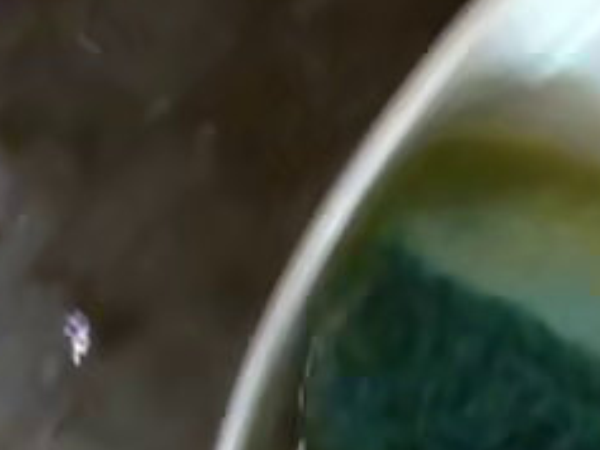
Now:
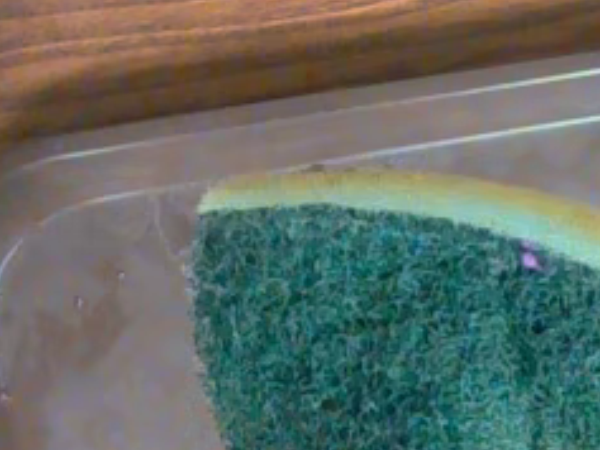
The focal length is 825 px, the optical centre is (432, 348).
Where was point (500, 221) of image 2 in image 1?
moved
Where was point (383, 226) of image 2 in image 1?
moved
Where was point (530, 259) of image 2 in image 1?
moved
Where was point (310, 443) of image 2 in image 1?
moved
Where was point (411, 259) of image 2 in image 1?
moved
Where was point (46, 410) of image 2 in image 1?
out of view
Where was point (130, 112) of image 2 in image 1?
out of view
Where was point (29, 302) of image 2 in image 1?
out of view
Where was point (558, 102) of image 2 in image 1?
out of view
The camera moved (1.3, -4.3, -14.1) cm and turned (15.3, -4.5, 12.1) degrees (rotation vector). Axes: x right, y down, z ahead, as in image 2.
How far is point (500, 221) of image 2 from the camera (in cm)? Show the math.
Same point in image 1: it moved, so can't triangulate
Depth ≈ 8.4 cm
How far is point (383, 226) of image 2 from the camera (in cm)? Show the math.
Same point in image 1: it moved, so can't triangulate
Depth ≈ 8.1 cm
